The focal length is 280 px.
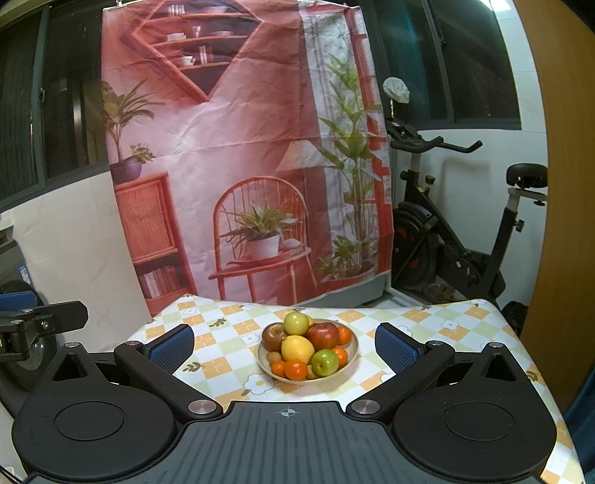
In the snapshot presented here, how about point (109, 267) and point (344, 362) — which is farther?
point (109, 267)

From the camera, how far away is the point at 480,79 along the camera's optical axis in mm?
981

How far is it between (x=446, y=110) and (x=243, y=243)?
1.45 meters

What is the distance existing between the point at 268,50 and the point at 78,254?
4.134ft

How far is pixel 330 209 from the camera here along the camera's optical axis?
1.23m

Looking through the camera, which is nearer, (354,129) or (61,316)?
(61,316)

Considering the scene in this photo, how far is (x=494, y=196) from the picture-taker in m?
1.10

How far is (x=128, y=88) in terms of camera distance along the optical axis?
0.75 meters

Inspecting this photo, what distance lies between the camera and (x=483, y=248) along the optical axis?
1.23 meters

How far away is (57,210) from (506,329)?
169.9cm

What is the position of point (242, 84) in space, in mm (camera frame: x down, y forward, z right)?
(-681, 915, -167)

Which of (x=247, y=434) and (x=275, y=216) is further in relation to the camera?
(x=275, y=216)

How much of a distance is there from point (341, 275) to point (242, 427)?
1337 millimetres

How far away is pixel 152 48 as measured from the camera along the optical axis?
72.8cm

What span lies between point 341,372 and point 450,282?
1099 mm

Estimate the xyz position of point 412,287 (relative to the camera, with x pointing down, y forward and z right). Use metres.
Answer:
(0.157, 1.483, 0.738)

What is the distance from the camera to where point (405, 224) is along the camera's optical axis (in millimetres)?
1396

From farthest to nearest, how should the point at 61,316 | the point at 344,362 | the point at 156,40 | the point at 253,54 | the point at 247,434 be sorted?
1. the point at 253,54
2. the point at 156,40
3. the point at 344,362
4. the point at 61,316
5. the point at 247,434

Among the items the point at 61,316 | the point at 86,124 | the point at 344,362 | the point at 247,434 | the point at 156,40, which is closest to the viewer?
the point at 247,434

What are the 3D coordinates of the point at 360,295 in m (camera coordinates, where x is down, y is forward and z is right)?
(0.193, 1.460, 0.407)

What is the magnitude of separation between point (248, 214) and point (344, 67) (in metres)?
0.84

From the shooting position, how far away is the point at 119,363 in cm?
7.3

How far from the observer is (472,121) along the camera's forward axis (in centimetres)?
114.9
